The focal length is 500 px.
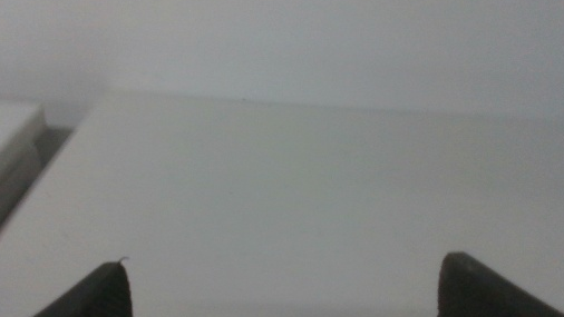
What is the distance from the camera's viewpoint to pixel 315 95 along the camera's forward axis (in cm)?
63.9

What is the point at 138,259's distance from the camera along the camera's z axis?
0.372m

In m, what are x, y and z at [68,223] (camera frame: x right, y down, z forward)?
(-0.172, 0.052, 0.403)

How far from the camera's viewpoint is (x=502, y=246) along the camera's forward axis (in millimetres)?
416

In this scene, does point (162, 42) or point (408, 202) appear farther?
point (162, 42)

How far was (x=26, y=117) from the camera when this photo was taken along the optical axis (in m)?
0.540

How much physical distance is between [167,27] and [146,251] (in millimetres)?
310

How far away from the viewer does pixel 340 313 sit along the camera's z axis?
0.340 meters

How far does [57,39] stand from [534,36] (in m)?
0.563

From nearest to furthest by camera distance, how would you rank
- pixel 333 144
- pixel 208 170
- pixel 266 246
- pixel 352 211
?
pixel 266 246
pixel 352 211
pixel 208 170
pixel 333 144

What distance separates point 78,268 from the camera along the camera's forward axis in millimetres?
359

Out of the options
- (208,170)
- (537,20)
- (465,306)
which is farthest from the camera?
(537,20)

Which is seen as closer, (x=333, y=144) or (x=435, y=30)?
(x=333, y=144)

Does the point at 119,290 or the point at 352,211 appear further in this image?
the point at 352,211

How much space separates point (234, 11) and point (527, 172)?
363 mm

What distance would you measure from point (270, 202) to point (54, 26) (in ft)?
1.154

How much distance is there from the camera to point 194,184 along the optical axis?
464 millimetres

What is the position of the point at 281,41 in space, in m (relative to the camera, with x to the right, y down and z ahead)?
(-0.001, -0.139, 0.603)

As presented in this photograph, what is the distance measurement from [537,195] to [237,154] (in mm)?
295

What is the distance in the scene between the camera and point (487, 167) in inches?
20.84

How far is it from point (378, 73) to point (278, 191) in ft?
0.807

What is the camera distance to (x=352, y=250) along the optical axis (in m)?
0.397

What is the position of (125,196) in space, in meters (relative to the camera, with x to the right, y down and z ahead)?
(-0.137, 0.033, 0.440)
